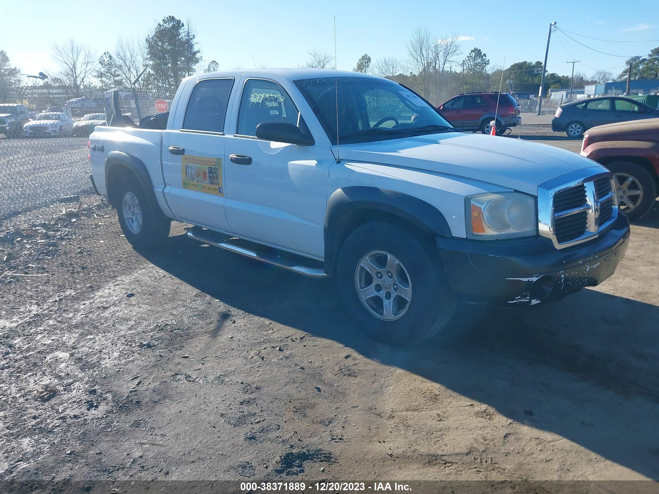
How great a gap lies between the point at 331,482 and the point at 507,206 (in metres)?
1.87

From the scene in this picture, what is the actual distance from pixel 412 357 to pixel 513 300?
850 mm

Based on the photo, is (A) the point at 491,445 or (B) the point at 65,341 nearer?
(A) the point at 491,445

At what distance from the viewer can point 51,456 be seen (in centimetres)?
276

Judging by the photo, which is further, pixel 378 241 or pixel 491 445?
pixel 378 241

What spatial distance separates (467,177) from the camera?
3.26 metres

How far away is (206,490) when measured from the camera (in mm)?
2469

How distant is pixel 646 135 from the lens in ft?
21.2

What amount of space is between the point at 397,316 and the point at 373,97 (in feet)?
6.90

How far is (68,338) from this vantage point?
412cm

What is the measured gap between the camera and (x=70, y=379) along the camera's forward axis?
3.52 meters

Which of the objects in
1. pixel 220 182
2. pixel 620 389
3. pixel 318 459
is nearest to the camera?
pixel 318 459

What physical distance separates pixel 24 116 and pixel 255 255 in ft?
96.6

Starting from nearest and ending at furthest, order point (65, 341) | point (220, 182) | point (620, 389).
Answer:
point (620, 389) → point (65, 341) → point (220, 182)

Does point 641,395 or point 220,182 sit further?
point 220,182

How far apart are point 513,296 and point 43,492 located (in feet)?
8.93

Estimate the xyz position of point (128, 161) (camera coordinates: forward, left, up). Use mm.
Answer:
(5781, 2240, 951)

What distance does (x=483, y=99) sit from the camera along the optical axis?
1983 cm

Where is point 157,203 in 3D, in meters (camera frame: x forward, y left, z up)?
(5.70, 1.89, 0.48)

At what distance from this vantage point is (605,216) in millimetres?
3768

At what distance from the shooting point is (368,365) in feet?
11.6

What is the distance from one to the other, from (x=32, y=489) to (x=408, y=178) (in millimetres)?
2696

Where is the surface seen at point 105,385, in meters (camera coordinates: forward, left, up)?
(3.42, 1.47, -0.91)
